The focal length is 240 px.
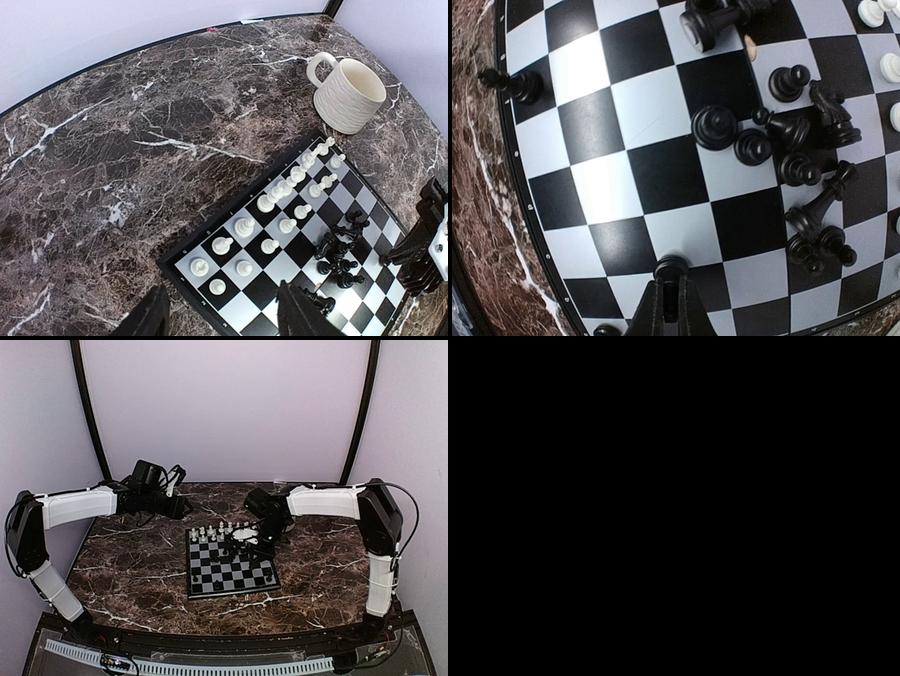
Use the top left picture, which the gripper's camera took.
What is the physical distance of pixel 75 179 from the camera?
258mm

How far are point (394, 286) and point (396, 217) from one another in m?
0.102

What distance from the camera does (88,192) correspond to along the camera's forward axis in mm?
254

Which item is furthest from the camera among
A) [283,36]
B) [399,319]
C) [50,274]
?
[283,36]

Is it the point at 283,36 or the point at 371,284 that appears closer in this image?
the point at 371,284

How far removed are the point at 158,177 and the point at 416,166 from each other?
46.7 centimetres

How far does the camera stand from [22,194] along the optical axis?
236mm

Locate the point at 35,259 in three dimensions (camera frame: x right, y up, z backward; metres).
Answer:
(-0.211, -0.105, -0.208)

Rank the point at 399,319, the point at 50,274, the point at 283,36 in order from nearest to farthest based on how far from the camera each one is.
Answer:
the point at 50,274 < the point at 399,319 < the point at 283,36

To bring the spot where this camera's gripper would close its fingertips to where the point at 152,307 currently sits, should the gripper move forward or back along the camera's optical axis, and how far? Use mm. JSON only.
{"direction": "back", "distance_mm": 20}

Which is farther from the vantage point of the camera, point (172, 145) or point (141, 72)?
point (141, 72)

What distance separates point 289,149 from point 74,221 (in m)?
0.278

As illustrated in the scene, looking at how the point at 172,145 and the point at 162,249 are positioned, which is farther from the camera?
the point at 172,145

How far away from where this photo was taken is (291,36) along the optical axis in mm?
458

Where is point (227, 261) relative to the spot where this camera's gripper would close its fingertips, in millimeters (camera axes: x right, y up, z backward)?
(7, -40, -139)

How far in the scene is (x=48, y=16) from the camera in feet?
0.774

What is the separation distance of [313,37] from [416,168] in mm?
369

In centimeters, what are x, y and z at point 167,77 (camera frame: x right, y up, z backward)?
(-7.8, 14.0, -34.6)

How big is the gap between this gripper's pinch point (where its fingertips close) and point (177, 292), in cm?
15.9

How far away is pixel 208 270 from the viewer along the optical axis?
225 mm

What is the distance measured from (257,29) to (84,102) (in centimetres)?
36.9

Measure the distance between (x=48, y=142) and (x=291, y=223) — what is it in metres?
0.328

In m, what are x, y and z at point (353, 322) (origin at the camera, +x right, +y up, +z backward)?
(0.163, -0.184, -0.215)

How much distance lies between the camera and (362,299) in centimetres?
22.8

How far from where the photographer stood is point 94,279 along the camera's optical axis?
0.707ft

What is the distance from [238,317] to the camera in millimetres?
209

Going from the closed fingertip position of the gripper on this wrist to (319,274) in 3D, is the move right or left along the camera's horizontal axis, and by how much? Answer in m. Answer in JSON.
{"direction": "right", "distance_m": 0.112}
